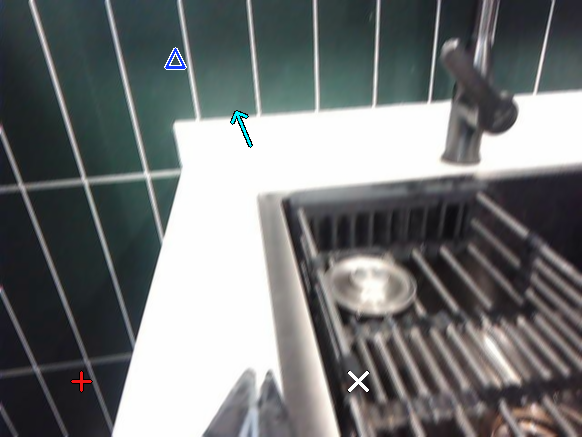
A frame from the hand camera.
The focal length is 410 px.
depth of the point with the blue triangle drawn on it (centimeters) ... 49.3
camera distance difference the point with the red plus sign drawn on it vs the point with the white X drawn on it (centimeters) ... 44.8
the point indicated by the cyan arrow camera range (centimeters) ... 53.3
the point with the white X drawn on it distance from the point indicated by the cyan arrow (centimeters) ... 39.2
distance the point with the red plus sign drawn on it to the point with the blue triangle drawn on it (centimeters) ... 54.0
